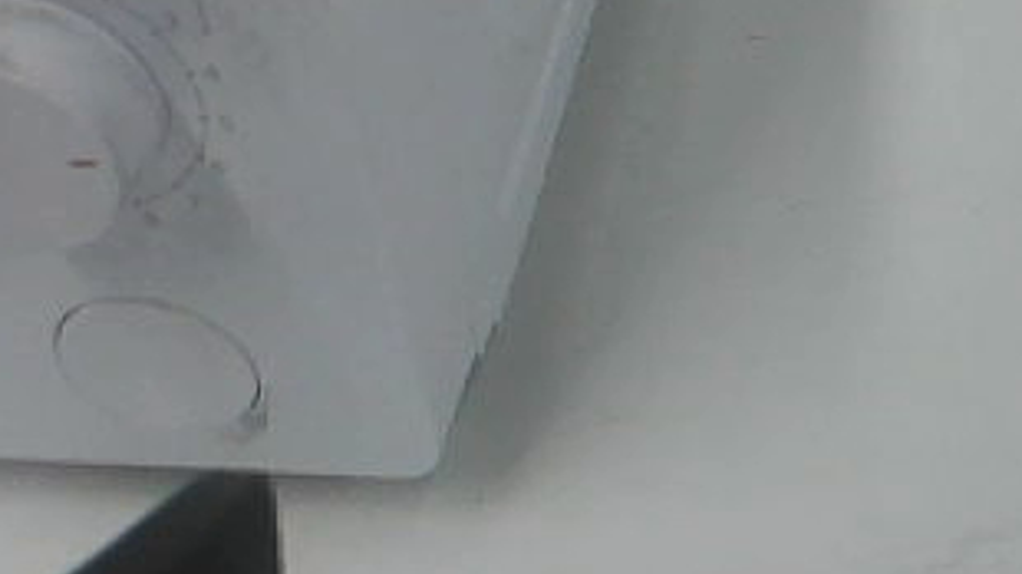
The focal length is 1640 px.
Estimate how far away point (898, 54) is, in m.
0.425
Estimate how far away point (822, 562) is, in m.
0.302
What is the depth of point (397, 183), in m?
0.271
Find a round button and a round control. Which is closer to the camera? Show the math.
Round button: pixel (153, 367), depth: about 28.9 cm
Round control: pixel (21, 120), depth: about 23.4 cm
Comparison: 23.4 < 28.9
Closer: round control
